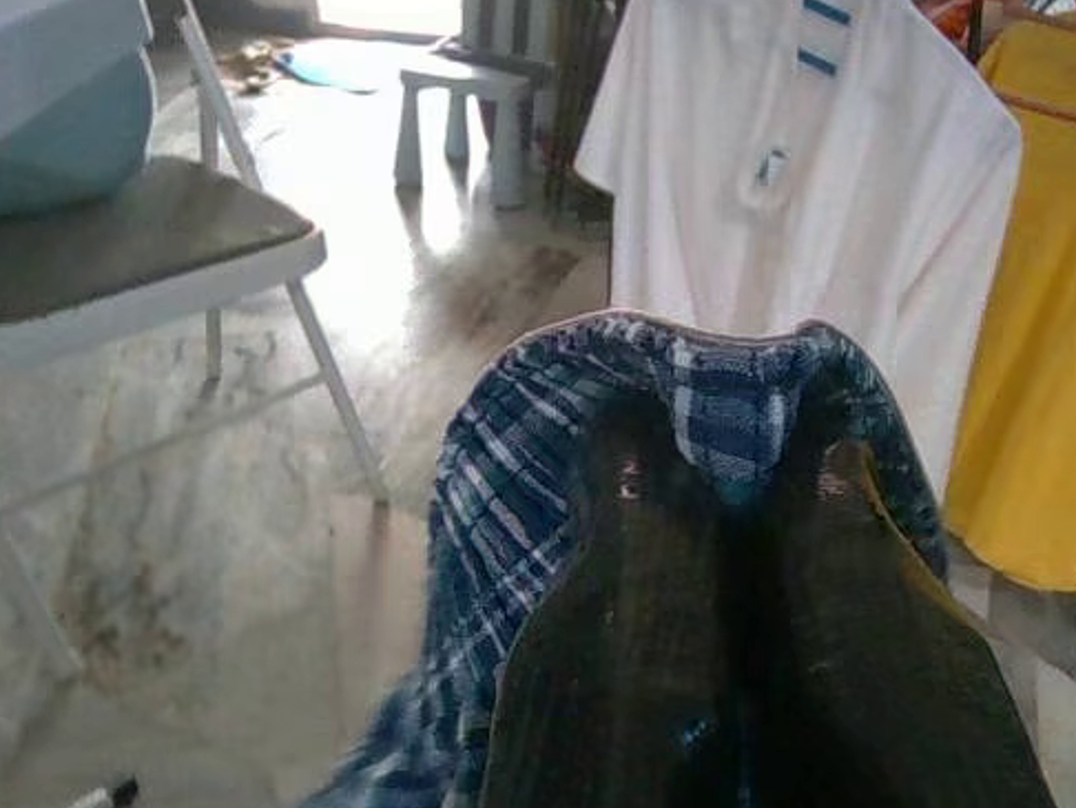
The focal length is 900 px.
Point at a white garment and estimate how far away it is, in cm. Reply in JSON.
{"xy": [789, 193], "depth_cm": 82.0}
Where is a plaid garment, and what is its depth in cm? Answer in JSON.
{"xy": [512, 488], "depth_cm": 11.9}
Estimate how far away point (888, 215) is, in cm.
77.5
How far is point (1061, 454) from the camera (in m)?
1.024
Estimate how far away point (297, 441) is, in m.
1.249
